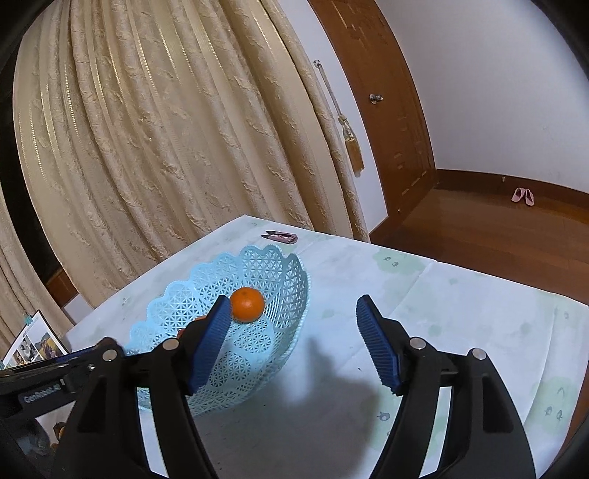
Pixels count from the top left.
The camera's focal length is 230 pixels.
### How far do you reckon pixel (247,333) is from pixel (381,392)? Give it in centimetres.
14.6 centimetres

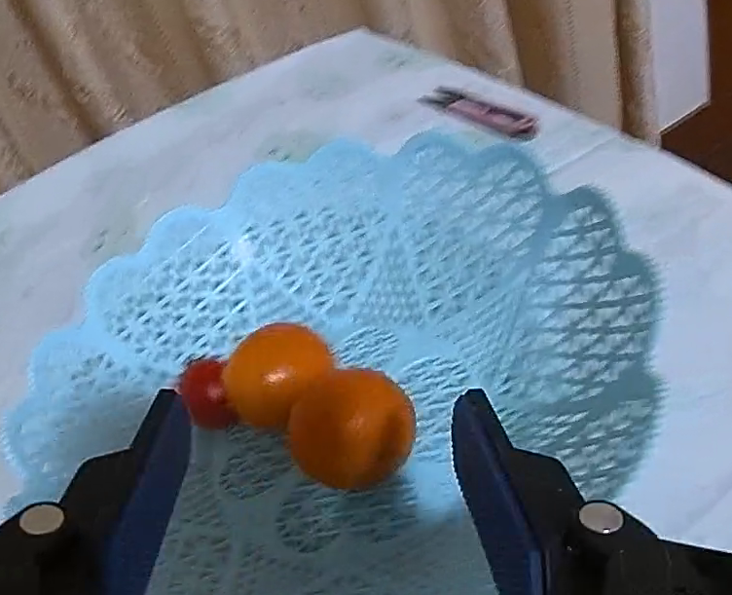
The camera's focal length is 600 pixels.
### How far do you reckon pixel (13,458) is from pixel (105,408)? Give it in centimetres.
4.7 centimetres

